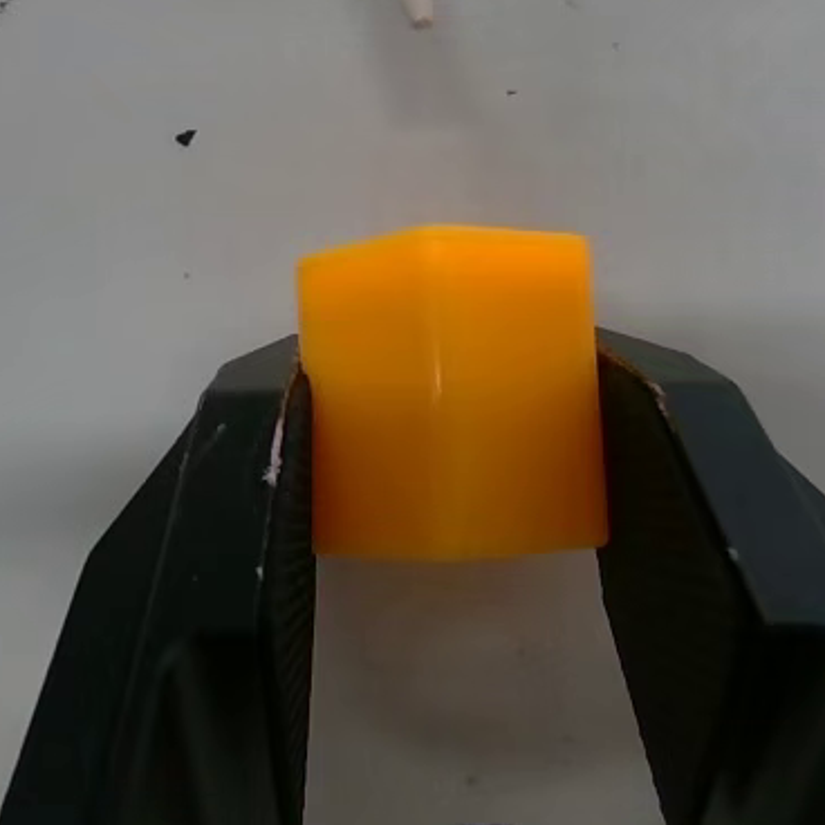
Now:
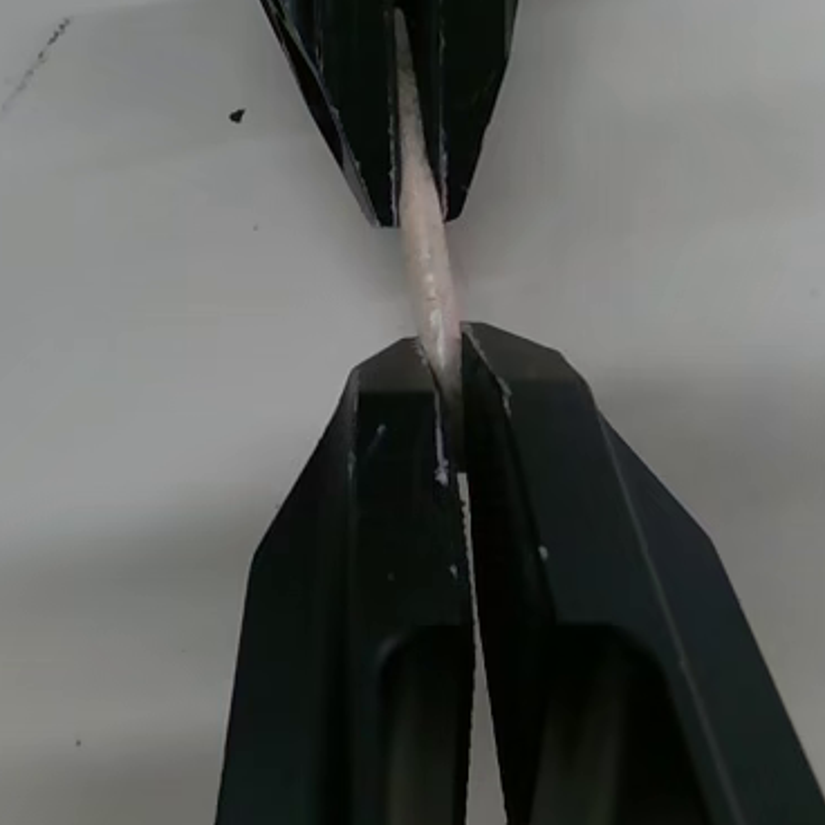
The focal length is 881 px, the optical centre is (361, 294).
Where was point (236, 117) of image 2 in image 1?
[184, 139]
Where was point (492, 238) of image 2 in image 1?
hidden
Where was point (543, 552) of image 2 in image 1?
on the gripper
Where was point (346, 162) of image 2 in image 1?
moved
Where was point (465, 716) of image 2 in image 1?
on the gripper
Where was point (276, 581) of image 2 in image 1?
on the gripper
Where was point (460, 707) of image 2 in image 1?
on the gripper
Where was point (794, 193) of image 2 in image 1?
out of view
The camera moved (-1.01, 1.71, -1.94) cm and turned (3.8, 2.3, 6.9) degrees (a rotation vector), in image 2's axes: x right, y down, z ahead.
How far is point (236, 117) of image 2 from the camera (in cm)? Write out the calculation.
In image 1: (184, 139)
Lens distortion: small
Corrected for the turn = (184, 139) rotated by (-3.8, -2.3, -6.9) degrees = (135, 222)
Parallax in y = 222 - 117 = 105 px
Pixels from centre = 222 - 294 = -72 px
Depth = (focal length * move down - pixels from centre * move ahead) / parallax = (881 * 1.71 - (-72) * (-1.94)) / 105 = (1506.51 - 139.68) / 105 = 1366.83 / 105 = 13.0 cm
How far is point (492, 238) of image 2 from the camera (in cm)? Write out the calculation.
In image 1: hidden, so can't triangulate
Depth ~ 11.9 cm
